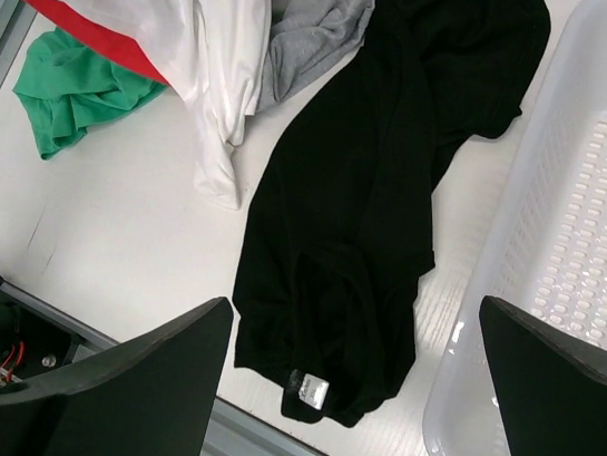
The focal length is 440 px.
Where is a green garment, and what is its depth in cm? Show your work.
Location: (70, 90)
Opposite edges: (52, 31), (103, 122)
Apparent span = √((103 - 52)² + (122 - 31)²) = 104 px
True span ≈ 12.3 cm
Depth = focal length · true span / apparent span = 440 · 12.3 / 104 = 52.0 cm
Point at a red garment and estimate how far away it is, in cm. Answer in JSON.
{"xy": [117, 47], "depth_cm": 43.0}
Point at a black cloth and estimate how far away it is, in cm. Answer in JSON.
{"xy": [338, 248], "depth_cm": 37.8}
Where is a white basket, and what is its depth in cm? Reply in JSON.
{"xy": [597, 246], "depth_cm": 35.5}
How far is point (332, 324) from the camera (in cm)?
34.7
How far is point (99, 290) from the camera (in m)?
0.483
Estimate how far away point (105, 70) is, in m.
0.494
